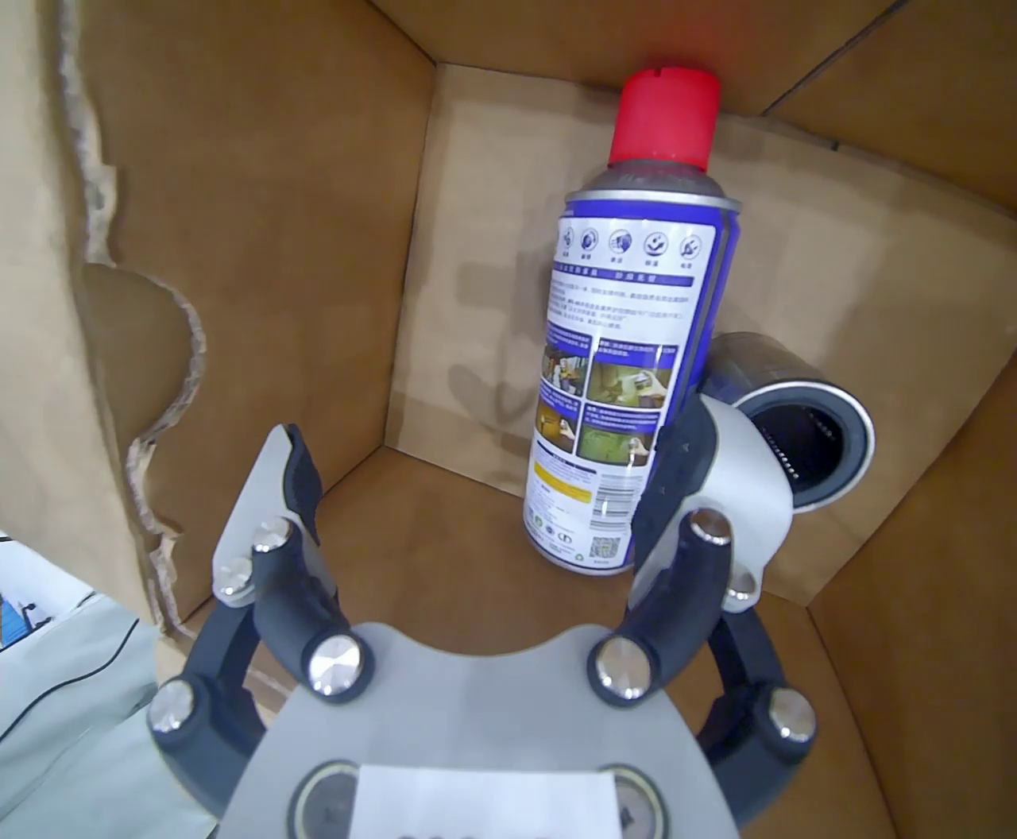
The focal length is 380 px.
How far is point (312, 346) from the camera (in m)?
0.153
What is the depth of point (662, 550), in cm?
7.5
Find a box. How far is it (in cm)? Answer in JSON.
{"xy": [263, 214], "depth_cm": 10.8}
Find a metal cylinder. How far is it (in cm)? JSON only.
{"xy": [817, 429], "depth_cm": 12.8}
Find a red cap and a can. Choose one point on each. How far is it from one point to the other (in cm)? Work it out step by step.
Red cap: at (669, 109), depth ≈ 11.2 cm
Can: at (647, 240), depth ≈ 11.4 cm
Difference across the image ≈ 4.3 cm
Depth difference = 11.4 - 11.2 = 0.2 cm
Straight-line distance = √(difference across the image² + depth difference²) = √(4.3² + 0.2²) = 4.3 cm
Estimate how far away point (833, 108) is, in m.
0.112
